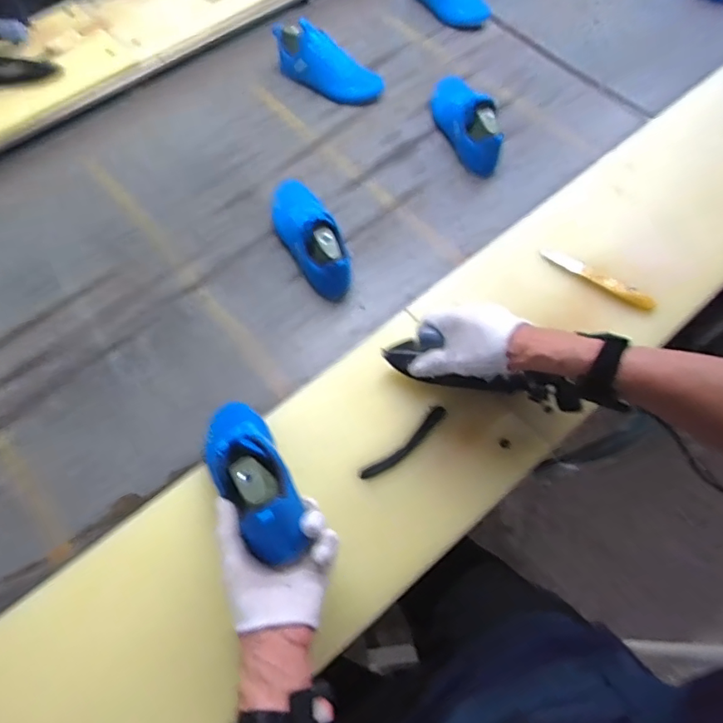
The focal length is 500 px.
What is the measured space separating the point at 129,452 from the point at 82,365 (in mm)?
169

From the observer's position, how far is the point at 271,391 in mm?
723

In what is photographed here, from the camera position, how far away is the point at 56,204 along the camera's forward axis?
2.901 feet

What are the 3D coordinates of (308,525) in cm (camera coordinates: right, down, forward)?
(-5.1, 15.7, 48.3)

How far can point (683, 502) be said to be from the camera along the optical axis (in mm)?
1338

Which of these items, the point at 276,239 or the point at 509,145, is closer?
the point at 276,239

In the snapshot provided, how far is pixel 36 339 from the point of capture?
77.9cm

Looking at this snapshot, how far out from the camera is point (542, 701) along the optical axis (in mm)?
456

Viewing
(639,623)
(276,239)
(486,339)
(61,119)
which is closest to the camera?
(486,339)

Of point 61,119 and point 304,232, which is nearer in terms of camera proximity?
point 304,232

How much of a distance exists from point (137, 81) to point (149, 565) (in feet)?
3.00

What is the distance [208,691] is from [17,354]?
55.8 cm

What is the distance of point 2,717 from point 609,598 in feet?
4.30

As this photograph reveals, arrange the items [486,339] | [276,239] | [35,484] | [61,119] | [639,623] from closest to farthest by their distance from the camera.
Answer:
[486,339], [35,484], [276,239], [61,119], [639,623]

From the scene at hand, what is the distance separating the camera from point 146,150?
975 mm

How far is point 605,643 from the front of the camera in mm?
520

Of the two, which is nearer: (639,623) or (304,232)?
(304,232)

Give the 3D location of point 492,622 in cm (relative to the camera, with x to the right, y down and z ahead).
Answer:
(15.7, 31.4, 61.0)

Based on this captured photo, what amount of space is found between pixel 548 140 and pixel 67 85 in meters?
0.96

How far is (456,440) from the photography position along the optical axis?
657mm

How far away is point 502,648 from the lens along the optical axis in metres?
0.56

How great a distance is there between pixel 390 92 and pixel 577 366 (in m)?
0.75

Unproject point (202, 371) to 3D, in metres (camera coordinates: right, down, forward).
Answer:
(-0.234, 0.014, 0.737)
